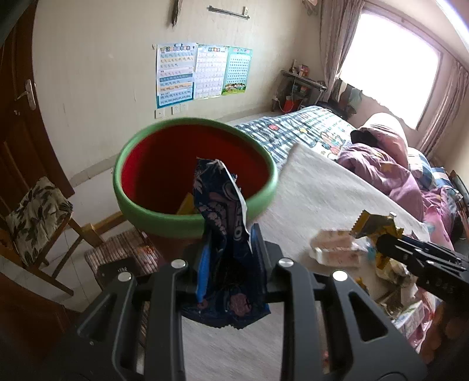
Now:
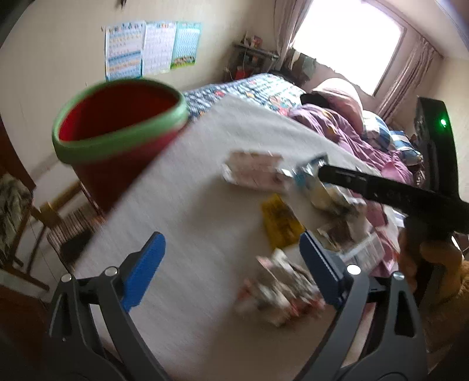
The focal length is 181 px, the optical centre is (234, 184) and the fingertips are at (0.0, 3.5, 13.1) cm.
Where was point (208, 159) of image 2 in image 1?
[293, 231]
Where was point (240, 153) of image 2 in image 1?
[329, 231]
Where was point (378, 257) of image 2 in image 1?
[419, 321]
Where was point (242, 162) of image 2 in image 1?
[330, 241]
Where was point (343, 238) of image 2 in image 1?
[395, 305]
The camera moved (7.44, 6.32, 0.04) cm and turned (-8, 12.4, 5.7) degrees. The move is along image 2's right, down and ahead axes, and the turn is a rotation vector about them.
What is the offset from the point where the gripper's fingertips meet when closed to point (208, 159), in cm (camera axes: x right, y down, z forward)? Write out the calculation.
Same point in image 1: (293, 231)
Lens distortion: too large to triangulate
Depth ≈ 26.3 cm
Right of the camera = (x − centre x) × depth ÷ focal length = (208 − 234) × 26.3 ÷ 181 = -3.8 cm
Down from the camera = (y − centre y) × depth ÷ focal length = (159 − 184) × 26.3 ÷ 181 = -3.6 cm
Offset = (right, down, depth) − fingertips = (-3.8, -3.6, 26.3) − (0.0, 3.5, 13.1) = (-3.8, -7.1, 13.2) cm
Between the fingers? no
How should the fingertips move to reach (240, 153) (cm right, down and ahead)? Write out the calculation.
Same point in image 1: (329, 231)
Lens distortion: too large to triangulate
Depth ≈ 24.2 cm
Right of the camera = (x − centre x) × depth ÷ focal length = (240 − 234) × 24.2 ÷ 181 = 0.8 cm
Down from the camera = (y − centre y) × depth ÷ focal length = (153 − 184) × 24.2 ÷ 181 = -4.1 cm
Offset = (right, down, depth) − fingertips = (0.8, -4.1, 24.2) − (0.0, 3.5, 13.1) = (0.8, -7.6, 11.1) cm
Between the fingers? no
